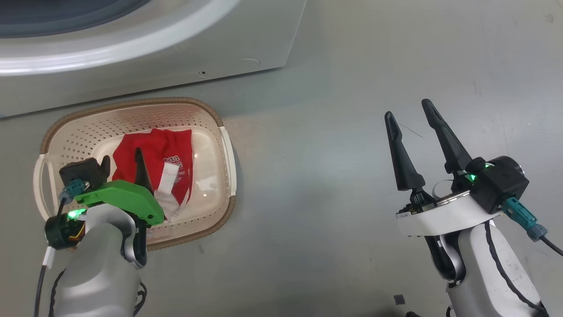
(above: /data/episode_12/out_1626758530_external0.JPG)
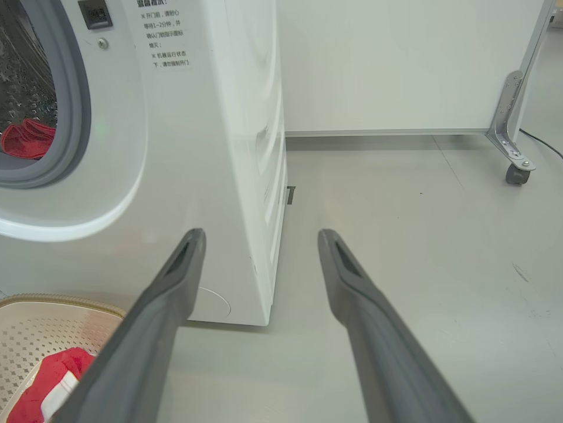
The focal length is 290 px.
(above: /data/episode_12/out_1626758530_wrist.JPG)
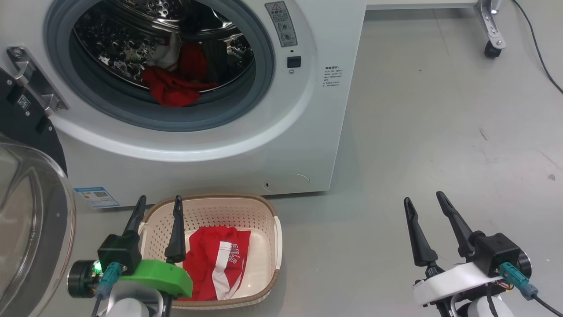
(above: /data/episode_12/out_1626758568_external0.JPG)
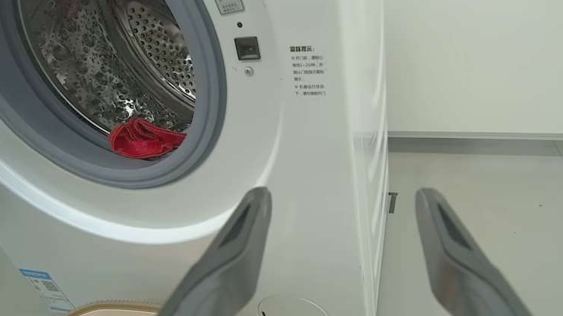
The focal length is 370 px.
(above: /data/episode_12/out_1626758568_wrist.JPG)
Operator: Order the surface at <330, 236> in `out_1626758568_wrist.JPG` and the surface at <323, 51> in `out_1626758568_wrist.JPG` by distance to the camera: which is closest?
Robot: The surface at <323, 51> in `out_1626758568_wrist.JPG` sits closer.
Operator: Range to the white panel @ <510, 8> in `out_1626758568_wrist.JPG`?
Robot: I'd estimate 798 mm.
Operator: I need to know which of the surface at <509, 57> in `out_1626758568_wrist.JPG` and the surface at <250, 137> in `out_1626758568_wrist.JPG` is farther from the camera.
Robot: The surface at <509, 57> in `out_1626758568_wrist.JPG` is farther.
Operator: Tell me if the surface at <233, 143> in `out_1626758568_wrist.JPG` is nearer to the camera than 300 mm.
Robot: No.
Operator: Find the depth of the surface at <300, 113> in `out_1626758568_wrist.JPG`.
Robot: Roughly 351 mm from the viewpoint.
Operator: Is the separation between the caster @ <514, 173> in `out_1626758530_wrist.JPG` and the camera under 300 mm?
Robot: No.
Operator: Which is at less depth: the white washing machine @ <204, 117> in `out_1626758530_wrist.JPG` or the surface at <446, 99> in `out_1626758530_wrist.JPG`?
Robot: The white washing machine @ <204, 117> in `out_1626758530_wrist.JPG` is nearer.
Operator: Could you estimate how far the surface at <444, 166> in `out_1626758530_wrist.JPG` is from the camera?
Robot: Maybe 858 mm.
